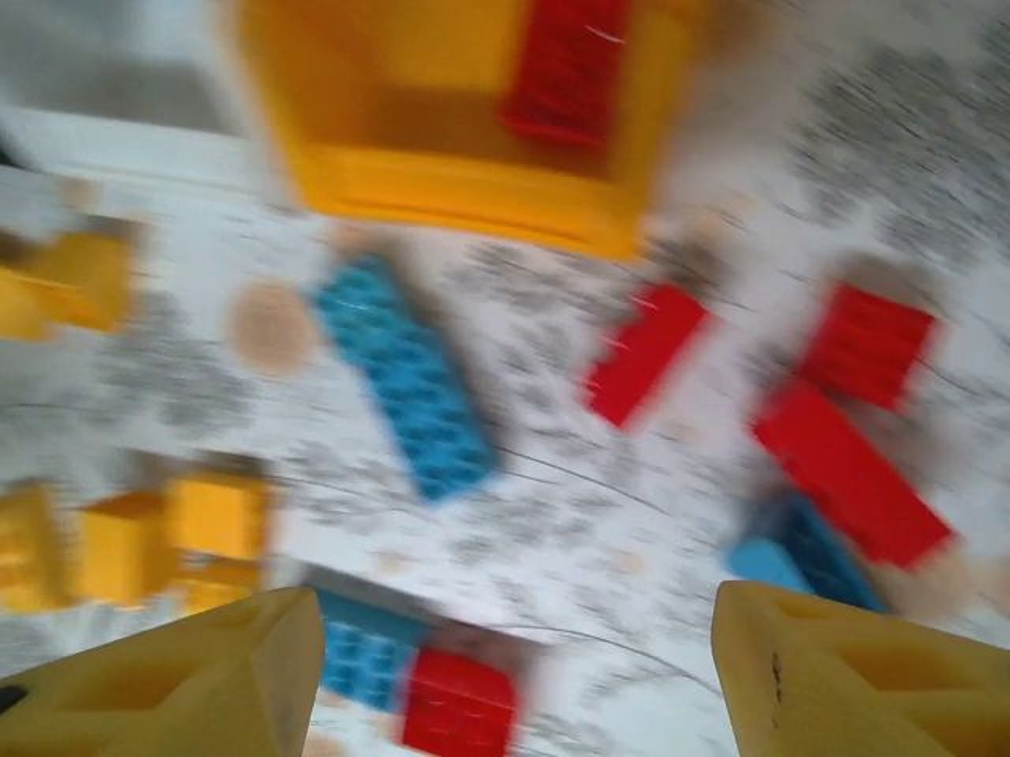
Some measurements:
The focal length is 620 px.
- If the image is turned a quarter turn counterclockwise, does the blue brick at pixel column 791, row 548 end up higher or lower than the light blue lego at pixel column 401, row 355?
A) higher
B) lower
- A
- Which is horizontally closer to the right edge of the image, the light blue lego at pixel column 401, row 355 or the blue brick at pixel column 791, row 548?
A) the light blue lego
B) the blue brick
- B
- Turn the image a quarter turn counterclockwise. Which of the blue brick at pixel column 791, row 548 or the light blue lego at pixel column 401, row 355 would then be further right?
A) the light blue lego
B) the blue brick
- B
